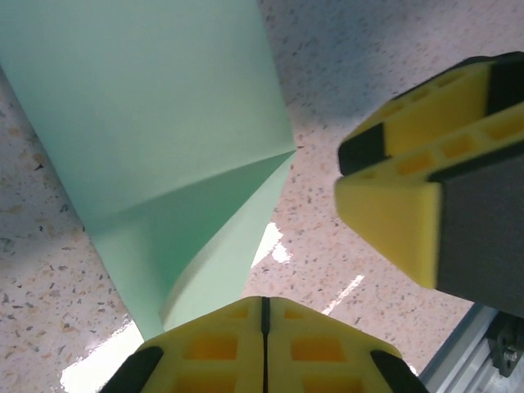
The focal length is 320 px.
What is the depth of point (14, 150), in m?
0.11
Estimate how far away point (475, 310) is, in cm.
31.0
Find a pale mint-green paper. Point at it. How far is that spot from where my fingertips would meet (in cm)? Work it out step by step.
Where the fingertips would meet: pixel (266, 313), depth ≈ 9.3 cm
Pale mint-green paper: pixel (150, 98), depth ≈ 13.1 cm
Ahead = object depth - fingertip depth = 13.1 - 9.3 = 3.8 cm
Right of the fingertips ≈ -4.7 cm
Down from the fingertips ≈ -7.4 cm
Total distance = sqrt(ahead^2 + right^2 + down^2) = sqrt(3.8^2 + (-4.7)^2 + (-7.4)^2) = 9.6 cm
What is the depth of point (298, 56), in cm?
16.6
